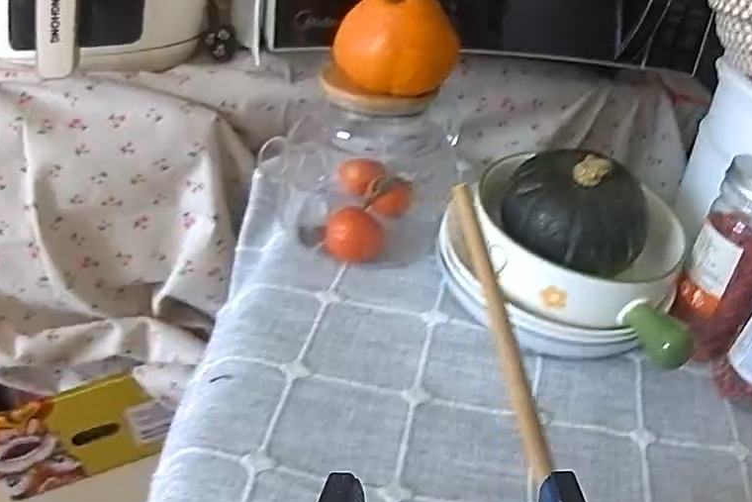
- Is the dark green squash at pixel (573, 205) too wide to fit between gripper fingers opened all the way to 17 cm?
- No.
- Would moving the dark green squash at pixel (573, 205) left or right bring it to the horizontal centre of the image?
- Left.
